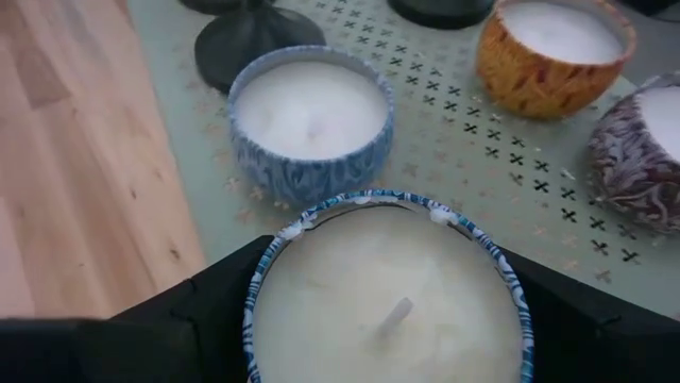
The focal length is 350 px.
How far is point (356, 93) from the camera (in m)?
0.136
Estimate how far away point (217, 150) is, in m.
0.151
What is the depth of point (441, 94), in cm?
17.7
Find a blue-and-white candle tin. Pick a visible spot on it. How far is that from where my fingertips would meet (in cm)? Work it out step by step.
Where the fingertips would meet: pixel (373, 251), depth ≈ 10.9 cm
Blue-and-white candle tin: pixel (388, 303), depth ≈ 7.3 cm
Forward = object depth - fingertip depth = 7.3 - 10.9 = -3.6 cm
Right of the fingertips ≈ 0.0 cm
Down from the fingertips ≈ 0.5 cm
Distance = √(forward² + right² + down²) = √((-3.6)² + 0.0² + 0.5²) = 3.6 cm
